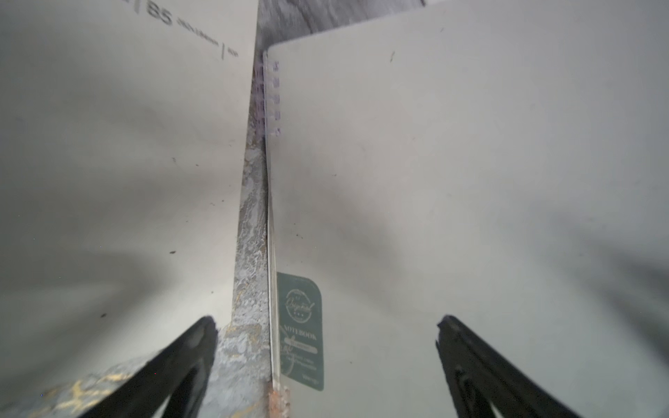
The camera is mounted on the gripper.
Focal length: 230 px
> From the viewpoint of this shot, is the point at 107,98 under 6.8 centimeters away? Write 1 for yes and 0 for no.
0
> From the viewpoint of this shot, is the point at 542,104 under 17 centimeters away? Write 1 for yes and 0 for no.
1
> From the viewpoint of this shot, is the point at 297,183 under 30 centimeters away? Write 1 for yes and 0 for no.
1
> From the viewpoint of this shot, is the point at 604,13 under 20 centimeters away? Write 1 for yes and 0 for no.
1
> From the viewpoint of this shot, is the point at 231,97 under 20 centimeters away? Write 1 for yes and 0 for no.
1
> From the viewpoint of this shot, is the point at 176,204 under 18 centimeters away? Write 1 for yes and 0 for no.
1
